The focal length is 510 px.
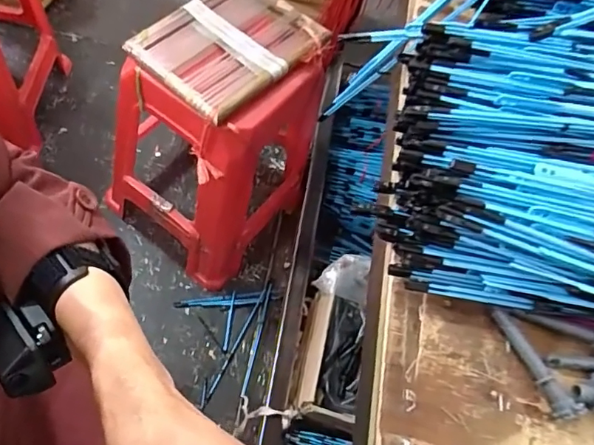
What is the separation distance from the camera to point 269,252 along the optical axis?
138.4cm

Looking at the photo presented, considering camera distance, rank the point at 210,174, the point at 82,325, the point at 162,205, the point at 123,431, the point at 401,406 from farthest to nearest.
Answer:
the point at 162,205
the point at 210,174
the point at 401,406
the point at 82,325
the point at 123,431

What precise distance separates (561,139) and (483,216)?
5.14 inches

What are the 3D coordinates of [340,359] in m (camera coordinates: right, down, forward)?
(0.073, 0.268, 1.019)

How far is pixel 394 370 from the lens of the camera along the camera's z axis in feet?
1.329

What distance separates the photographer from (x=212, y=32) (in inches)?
37.59

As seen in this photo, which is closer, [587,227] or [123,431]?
[123,431]

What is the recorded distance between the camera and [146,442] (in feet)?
0.673

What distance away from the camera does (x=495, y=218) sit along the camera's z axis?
0.401 metres

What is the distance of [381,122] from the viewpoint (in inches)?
60.96

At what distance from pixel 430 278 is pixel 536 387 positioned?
0.111 m

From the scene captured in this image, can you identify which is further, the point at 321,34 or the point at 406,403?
the point at 321,34

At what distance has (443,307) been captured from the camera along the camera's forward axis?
444 mm

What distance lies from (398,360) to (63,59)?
1.466m

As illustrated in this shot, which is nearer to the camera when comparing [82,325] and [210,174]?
[82,325]

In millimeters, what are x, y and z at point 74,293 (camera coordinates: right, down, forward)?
(-125, 40, 265)

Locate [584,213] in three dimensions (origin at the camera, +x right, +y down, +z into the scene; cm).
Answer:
(19.7, -0.4, 42.2)

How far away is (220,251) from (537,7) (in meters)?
0.773

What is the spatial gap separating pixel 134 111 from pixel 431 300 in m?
0.740

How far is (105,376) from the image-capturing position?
22.7 centimetres

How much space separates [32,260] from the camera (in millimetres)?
281

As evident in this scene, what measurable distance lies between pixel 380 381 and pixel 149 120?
96.7 centimetres

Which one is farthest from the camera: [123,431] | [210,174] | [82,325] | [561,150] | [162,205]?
[162,205]
